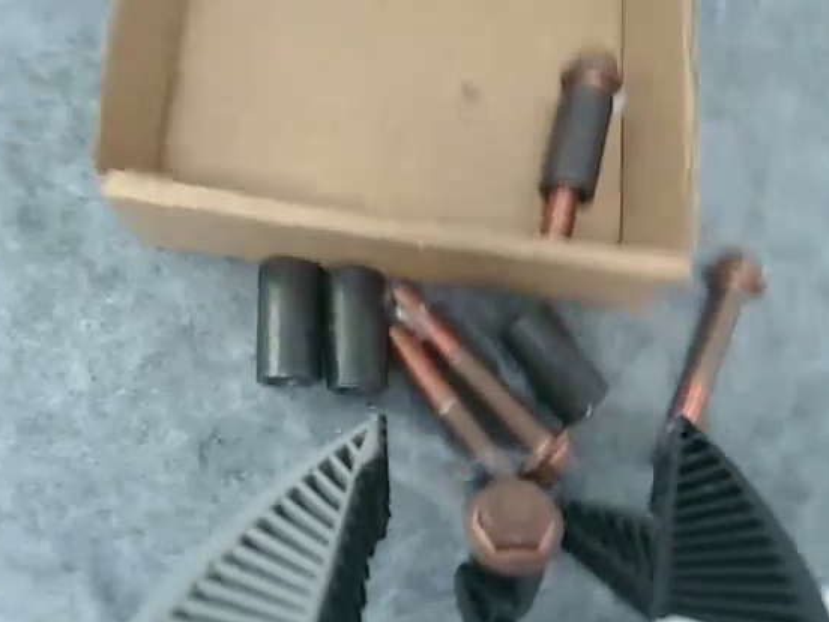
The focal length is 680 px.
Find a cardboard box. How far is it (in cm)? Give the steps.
Pixel: (388, 247)
Edges: (95, 153), (696, 153)
Apparent size = 696 - 95 = 601 px
True size ≈ 16.1 cm
Distance = focal length * true size / apparent size = 680 * 16.1 / 601 = 18.2 cm
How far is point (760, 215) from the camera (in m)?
0.244
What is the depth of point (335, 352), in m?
0.190
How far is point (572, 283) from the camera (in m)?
0.202
